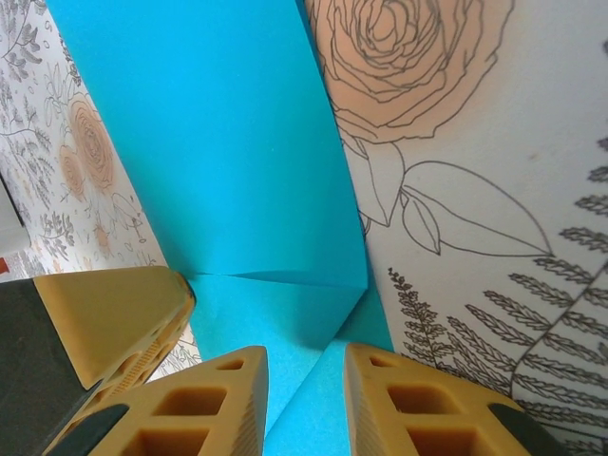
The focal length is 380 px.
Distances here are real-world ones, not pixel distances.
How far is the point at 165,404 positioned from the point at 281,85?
6.6cm

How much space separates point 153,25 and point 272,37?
0.046m

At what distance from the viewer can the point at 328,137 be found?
76 mm

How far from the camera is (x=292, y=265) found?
0.317ft

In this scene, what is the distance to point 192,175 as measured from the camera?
0.114 meters

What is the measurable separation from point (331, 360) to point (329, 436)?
2.9 centimetres

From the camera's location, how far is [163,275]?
0.129 meters

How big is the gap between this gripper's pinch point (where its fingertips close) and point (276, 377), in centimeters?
3.2

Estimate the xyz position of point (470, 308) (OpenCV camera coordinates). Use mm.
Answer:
(30, 15, 67)

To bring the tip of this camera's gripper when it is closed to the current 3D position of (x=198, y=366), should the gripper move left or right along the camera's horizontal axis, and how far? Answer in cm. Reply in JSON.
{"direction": "left", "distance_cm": 2.3}

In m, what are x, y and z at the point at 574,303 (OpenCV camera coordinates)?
(0.040, 0.011, 0.055)

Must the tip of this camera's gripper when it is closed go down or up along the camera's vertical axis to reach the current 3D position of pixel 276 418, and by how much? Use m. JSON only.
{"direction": "down", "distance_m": 0.032}

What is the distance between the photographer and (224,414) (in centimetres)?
6.2

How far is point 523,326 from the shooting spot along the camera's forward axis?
62mm

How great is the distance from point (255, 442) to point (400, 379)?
0.104 ft

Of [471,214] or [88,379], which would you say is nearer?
[471,214]

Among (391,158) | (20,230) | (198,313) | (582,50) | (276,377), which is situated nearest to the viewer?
(582,50)

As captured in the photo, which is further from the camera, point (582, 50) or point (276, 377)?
point (276, 377)

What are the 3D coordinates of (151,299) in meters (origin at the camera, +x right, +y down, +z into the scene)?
(-0.050, 0.024, 0.121)

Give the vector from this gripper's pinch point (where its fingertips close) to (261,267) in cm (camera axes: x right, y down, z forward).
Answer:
(-1.3, -2.3, 1.2)

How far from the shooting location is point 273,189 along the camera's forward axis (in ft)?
0.301

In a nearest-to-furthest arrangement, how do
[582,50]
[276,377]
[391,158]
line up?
[582,50], [391,158], [276,377]

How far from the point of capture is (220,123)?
0.317 feet

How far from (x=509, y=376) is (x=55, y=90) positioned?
0.206m

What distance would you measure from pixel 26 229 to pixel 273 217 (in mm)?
340

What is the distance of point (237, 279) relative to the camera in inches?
4.60
